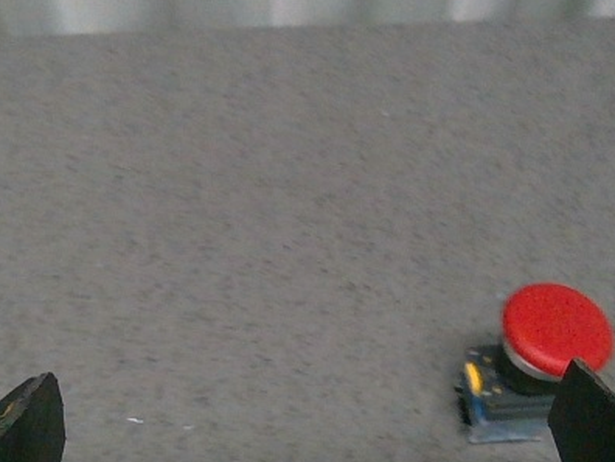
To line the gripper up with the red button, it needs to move 10 cm right.
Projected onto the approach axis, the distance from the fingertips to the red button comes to 10 cm.
